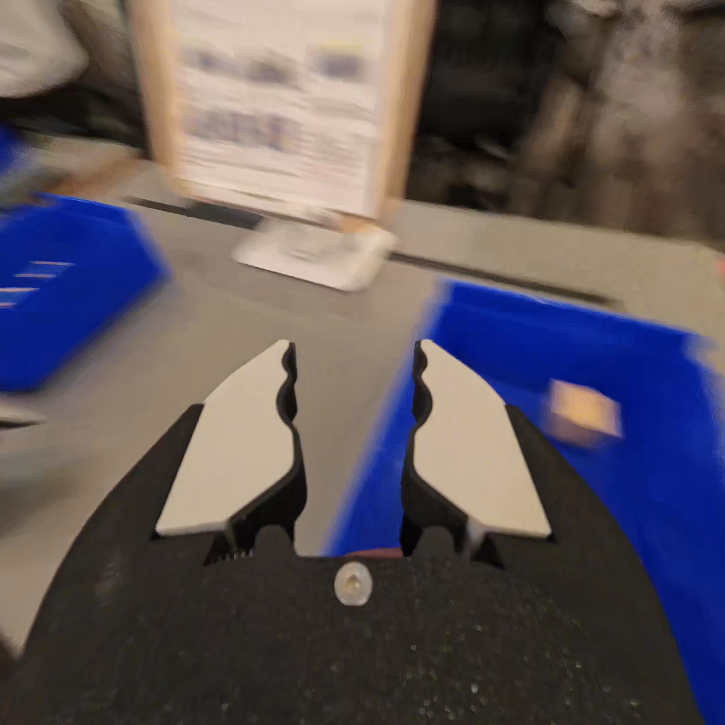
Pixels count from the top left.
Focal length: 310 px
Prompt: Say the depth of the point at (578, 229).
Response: The point at (578, 229) sits about 52.3 cm away.

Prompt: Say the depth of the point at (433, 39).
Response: The point at (433, 39) sits about 108.7 cm away.

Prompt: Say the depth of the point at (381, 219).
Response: The point at (381, 219) sits about 35.1 cm away.

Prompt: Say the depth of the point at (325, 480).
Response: The point at (325, 480) sits about 31.3 cm away.

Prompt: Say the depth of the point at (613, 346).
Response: The point at (613, 346) sits about 29.5 cm away.

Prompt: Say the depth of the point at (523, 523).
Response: The point at (523, 523) sits about 6.2 cm away.

